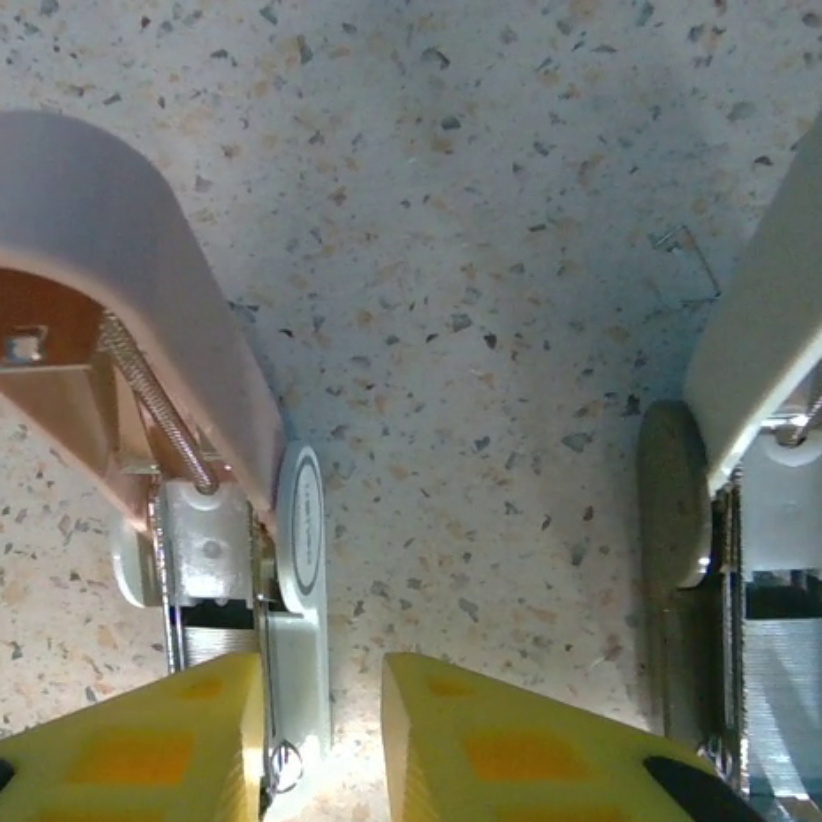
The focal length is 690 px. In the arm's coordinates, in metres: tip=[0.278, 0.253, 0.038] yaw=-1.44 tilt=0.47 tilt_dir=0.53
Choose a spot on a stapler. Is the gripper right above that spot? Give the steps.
Stapler: at (301, 532)
Spot straight below the gripper: (352, 627)
Offset right in the image ≈ -0.004 m
Offset up in the image ≈ 0.020 m
Image right, in the arm's axes = (cos(yaw), sin(yaw)) = (cos(-1.44), sin(-1.44)) = (0.130, -0.991)
Image up, in the arm's axes = (-sin(yaw), cos(yaw)) = (0.991, 0.130)
Move = offset right × image right + offset up × image up = -0.004 × (0.130, -0.991) + 0.020 × (0.991, 0.130) = (0.019, 0.007) m
Target = tip + move = (0.278, 0.253) + (0.019, 0.007) = (0.297, 0.260) m
Length of the move = √(0.019² + 0.007²) = 0.02025 m
Lined up (within 0.02 m)? 0.02025 ≥ 0.02, so no
